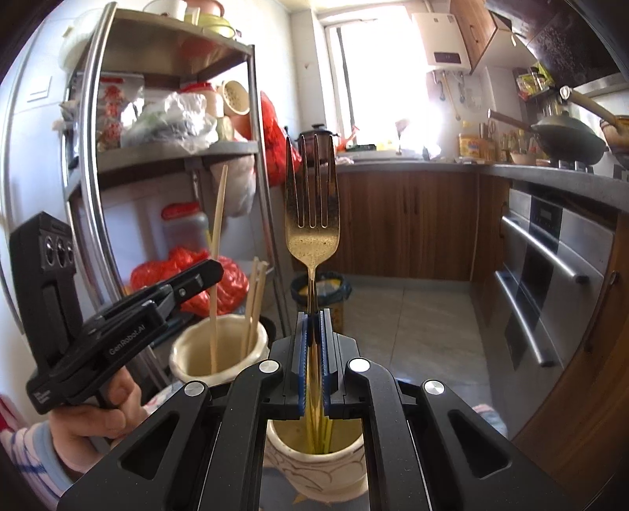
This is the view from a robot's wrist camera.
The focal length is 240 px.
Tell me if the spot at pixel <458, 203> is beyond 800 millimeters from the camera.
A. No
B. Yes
B. Yes
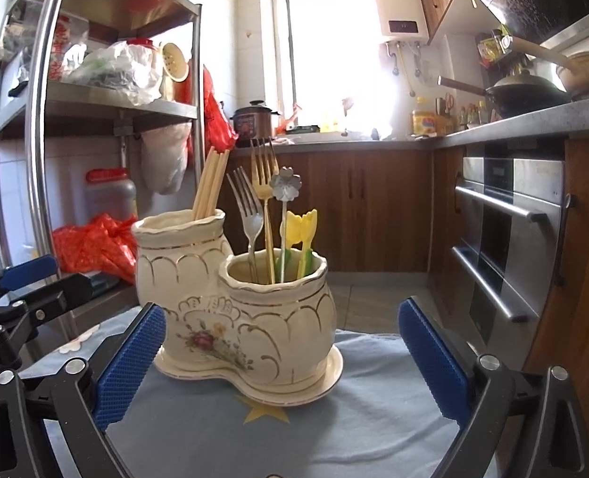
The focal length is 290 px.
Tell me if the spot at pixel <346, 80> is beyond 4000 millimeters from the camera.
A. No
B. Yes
A. No
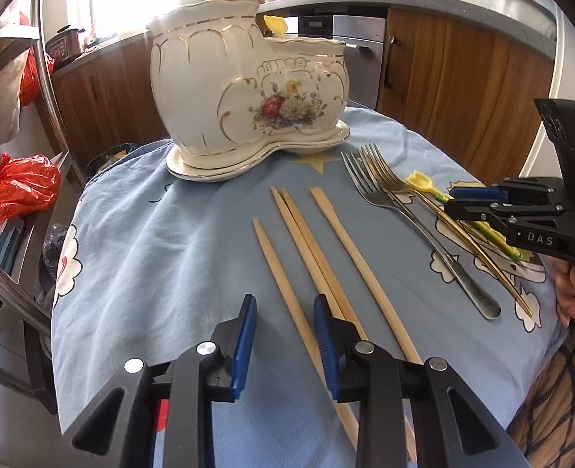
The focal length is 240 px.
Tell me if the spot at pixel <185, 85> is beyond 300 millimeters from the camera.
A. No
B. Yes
A. No
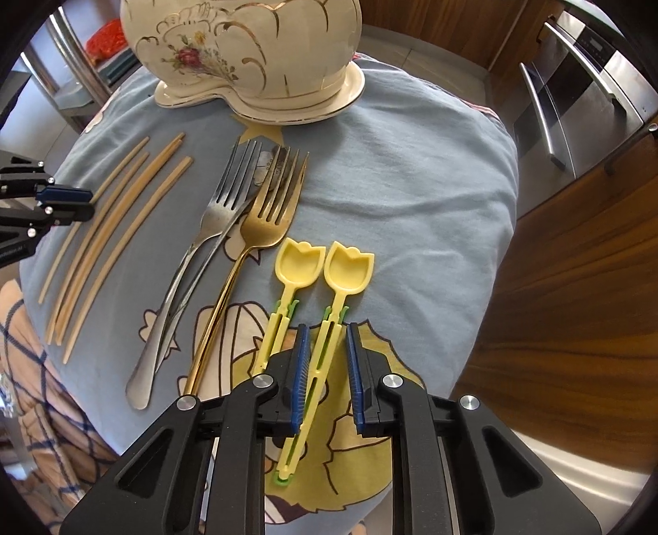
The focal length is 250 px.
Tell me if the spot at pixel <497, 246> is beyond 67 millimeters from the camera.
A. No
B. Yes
B. Yes
